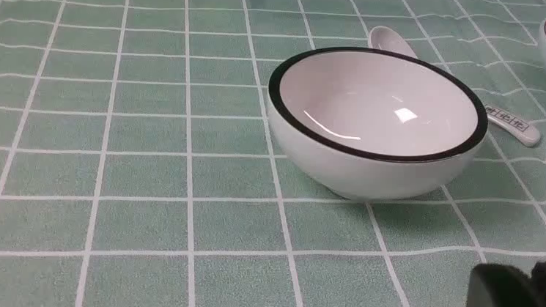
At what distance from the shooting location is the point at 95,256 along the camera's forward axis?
304mm

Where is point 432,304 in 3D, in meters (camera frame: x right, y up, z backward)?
(0.073, -0.069, -0.304)

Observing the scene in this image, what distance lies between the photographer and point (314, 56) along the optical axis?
0.37 meters

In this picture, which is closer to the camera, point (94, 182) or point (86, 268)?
point (86, 268)

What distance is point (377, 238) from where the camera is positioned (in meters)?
0.34

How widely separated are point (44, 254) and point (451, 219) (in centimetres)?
20.6

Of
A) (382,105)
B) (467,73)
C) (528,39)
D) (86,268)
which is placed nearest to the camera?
(86,268)

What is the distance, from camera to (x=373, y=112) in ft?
1.26

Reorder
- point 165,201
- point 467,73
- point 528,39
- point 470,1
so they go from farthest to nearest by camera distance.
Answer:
point 470,1, point 528,39, point 467,73, point 165,201

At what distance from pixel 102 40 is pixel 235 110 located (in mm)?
125

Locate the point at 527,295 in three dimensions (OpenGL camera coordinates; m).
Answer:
(0.039, -0.022, -0.102)

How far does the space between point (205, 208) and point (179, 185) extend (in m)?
0.02

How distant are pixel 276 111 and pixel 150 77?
0.14 m

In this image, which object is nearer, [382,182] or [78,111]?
[382,182]

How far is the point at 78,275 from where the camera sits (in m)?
0.29

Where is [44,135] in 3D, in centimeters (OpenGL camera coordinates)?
(-12.9, 1.0, -37.3)

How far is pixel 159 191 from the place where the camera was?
34.6cm

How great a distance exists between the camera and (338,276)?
1.019ft

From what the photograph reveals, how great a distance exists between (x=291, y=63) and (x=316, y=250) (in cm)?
10.5

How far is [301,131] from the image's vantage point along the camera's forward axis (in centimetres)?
31.1

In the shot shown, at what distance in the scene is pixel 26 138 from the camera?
1.215 ft

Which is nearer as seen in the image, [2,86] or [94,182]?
[94,182]

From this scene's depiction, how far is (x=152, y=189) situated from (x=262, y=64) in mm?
157
